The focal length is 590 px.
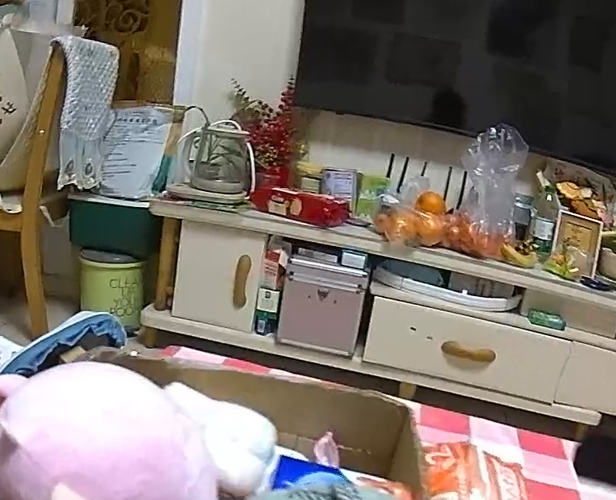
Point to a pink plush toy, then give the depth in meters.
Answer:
[101,461], 0.188 meters

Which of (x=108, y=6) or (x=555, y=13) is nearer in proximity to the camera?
(x=555, y=13)

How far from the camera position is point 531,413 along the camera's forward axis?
1443 millimetres

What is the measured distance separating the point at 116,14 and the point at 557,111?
1308 mm

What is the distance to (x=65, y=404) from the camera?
7.92 inches

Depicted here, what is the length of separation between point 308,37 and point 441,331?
2.811ft

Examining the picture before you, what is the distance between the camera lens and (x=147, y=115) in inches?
66.66

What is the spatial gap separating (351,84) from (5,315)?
3.987ft

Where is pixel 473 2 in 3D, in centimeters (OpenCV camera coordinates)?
(45.7, -69.0, 148.6)

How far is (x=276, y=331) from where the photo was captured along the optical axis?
1.49 m

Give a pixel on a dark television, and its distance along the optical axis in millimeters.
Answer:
[492,32], 1494 millimeters

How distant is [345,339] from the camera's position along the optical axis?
56.49 inches

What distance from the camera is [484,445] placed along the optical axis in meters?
0.50

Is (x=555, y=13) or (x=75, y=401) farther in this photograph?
(x=555, y=13)

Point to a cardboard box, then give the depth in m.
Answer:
(364,418), 0.344 m

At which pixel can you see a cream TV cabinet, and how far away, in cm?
[461,318], 138.4 cm

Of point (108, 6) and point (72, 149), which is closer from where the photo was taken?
point (72, 149)

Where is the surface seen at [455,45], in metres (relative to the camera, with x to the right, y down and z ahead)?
(0.402, -0.565, 1.518)

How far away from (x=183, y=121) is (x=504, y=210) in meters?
0.91

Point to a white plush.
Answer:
(237, 437)

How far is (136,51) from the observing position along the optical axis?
1.72 m

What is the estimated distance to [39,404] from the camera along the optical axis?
0.20 meters
